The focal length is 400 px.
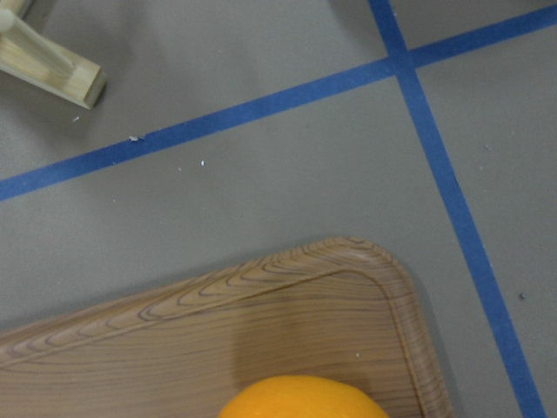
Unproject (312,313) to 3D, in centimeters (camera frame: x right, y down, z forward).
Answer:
(1.5, 4.4, 17.3)

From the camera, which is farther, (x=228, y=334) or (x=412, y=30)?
(x=412, y=30)

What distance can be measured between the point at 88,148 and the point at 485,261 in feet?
0.637

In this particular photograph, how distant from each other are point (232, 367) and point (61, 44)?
0.579ft

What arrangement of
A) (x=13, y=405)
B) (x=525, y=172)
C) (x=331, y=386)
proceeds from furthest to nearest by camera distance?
(x=525, y=172) > (x=13, y=405) > (x=331, y=386)

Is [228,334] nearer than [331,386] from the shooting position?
No

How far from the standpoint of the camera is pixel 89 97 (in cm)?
18.6

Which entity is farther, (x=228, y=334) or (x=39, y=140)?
(x=39, y=140)

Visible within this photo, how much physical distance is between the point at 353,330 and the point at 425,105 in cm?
11.0

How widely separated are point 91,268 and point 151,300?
3.7cm

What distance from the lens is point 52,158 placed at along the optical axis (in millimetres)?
195

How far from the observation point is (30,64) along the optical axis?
178 millimetres

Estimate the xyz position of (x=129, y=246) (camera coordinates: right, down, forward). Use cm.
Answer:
(-7.0, 1.7, 18.9)

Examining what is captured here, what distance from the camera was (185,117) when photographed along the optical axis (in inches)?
7.70

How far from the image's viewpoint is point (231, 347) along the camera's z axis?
170 mm

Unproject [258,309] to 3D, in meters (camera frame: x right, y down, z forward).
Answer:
(-0.009, 0.042, 0.173)

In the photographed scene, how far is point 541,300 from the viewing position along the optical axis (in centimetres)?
18.2

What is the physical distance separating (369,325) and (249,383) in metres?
0.056

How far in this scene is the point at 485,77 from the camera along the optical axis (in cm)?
19.5

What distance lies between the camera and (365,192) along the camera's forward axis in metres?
0.189

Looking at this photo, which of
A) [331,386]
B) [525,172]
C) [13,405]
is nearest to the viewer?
[331,386]

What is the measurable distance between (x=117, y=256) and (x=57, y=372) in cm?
5.3

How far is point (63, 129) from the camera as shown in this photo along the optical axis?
196mm
